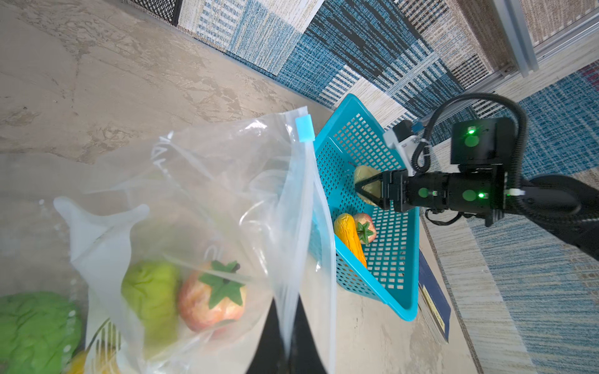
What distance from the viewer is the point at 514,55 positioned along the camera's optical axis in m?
0.50

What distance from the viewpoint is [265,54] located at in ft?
1.60

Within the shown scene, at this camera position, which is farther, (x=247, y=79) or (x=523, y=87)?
(x=523, y=87)

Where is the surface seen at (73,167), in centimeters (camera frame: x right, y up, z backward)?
(-23.3, 1.3, -22.7)

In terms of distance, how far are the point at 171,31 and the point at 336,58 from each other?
1.191 feet

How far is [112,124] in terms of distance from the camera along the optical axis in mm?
265

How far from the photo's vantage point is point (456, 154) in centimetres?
29.6

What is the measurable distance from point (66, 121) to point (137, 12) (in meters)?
0.24

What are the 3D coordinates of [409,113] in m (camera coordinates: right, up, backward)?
(0.425, 0.220, -0.734)

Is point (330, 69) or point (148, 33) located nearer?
point (148, 33)

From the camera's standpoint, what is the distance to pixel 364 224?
41.4cm

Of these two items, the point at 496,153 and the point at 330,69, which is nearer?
the point at 496,153

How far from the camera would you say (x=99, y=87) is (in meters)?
0.27

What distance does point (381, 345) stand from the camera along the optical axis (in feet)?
1.24

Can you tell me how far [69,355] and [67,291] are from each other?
50 millimetres

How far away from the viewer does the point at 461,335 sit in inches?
21.82

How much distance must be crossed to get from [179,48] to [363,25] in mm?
387

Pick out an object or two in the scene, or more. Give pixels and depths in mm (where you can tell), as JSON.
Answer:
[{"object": "green calyx", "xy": [211, 301], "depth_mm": 184}, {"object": "zipper strip", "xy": [303, 208]}, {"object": "large clear zip-top bag", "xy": [211, 181]}, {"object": "light-blue slider", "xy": [304, 128]}]
